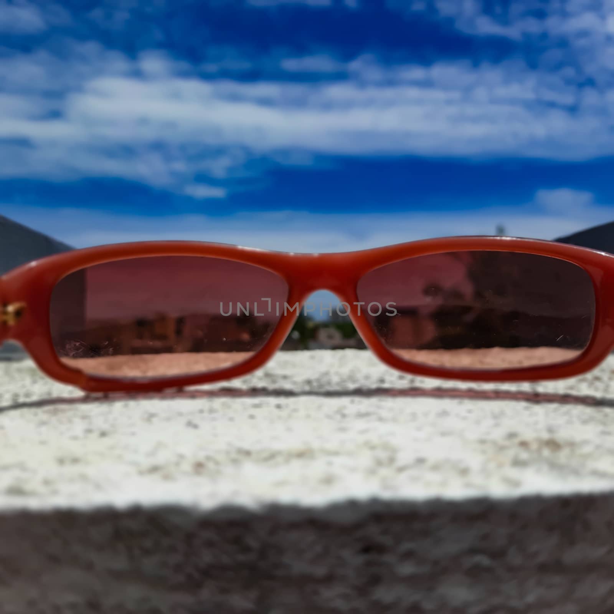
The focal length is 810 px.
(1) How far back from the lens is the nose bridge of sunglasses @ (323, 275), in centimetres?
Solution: ~18.4 centimetres
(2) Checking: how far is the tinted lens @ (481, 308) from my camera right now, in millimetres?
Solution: ~195 millimetres
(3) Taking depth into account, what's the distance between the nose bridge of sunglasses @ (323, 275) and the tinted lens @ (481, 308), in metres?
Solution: ~0.040 metres
